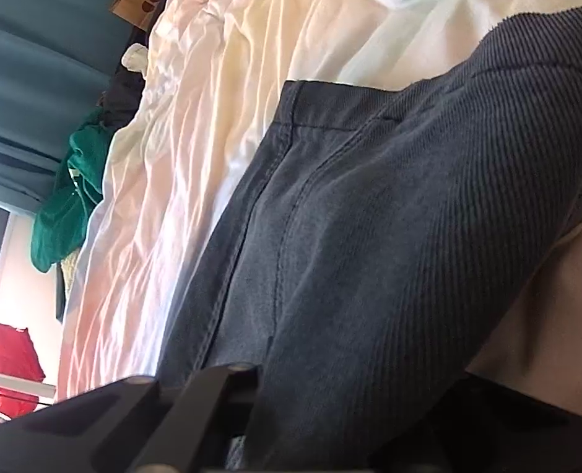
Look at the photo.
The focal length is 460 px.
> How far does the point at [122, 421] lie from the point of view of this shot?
2.8 in.
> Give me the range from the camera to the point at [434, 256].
2.7 in.
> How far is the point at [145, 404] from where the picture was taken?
3.2 in.
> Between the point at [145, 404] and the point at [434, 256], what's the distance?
2.3 in.
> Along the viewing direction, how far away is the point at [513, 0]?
6.0 in.
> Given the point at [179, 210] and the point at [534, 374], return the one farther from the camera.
The point at [179, 210].
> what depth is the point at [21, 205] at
61.4 in.
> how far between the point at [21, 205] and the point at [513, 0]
71.0 in.
